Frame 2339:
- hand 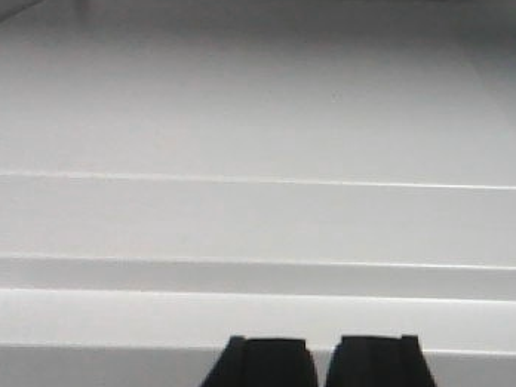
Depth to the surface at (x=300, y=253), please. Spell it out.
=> twenty-one centimetres
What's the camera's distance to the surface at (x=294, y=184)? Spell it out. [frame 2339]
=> twenty-six centimetres
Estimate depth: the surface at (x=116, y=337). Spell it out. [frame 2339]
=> nineteen centimetres
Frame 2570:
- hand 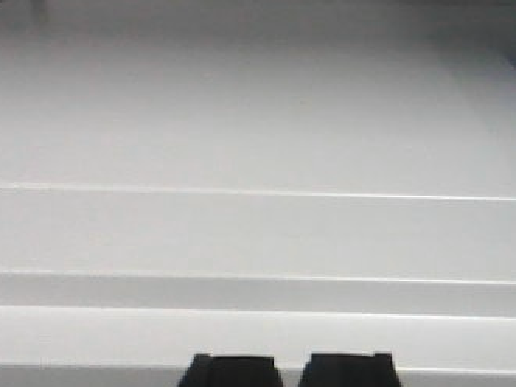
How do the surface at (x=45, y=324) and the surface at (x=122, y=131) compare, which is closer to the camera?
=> the surface at (x=45, y=324)
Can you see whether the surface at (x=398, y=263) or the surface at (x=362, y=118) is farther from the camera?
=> the surface at (x=362, y=118)
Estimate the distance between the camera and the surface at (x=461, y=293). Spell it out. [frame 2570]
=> twenty centimetres
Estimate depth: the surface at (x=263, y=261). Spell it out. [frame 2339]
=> twenty-one centimetres
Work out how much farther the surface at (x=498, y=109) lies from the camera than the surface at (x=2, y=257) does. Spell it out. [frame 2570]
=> thirteen centimetres
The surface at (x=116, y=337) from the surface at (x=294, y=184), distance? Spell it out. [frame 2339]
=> nine centimetres
